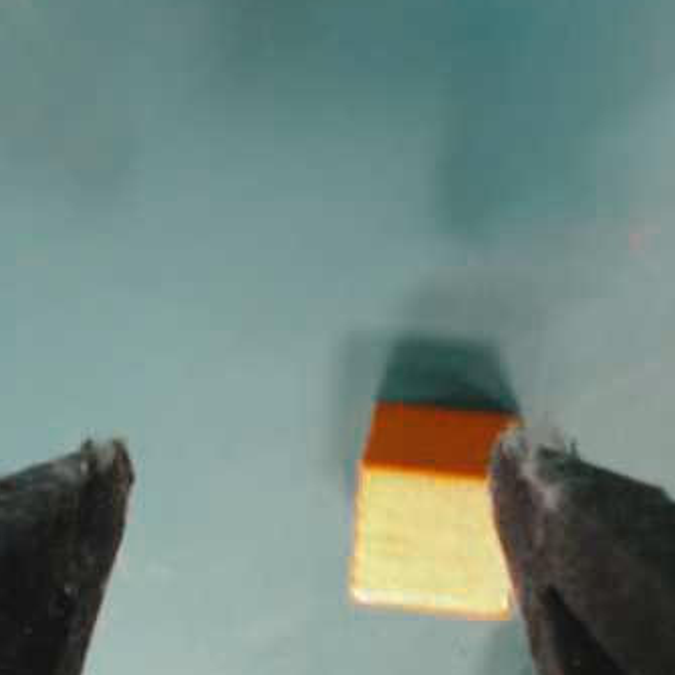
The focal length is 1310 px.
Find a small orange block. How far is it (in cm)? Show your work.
Pixel: (426, 547)
Edge pixels: (428, 611), (445, 410)
Apparent span = √((445 - 428)² + (611 - 410)²) = 202 px
Real span ≈ 3.1 cm
Depth = focal length × real span / apparent span = 1310 × 3.1 / 202 = 20.1 cm
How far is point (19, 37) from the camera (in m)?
0.189
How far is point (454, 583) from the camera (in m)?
0.195
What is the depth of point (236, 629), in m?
0.226
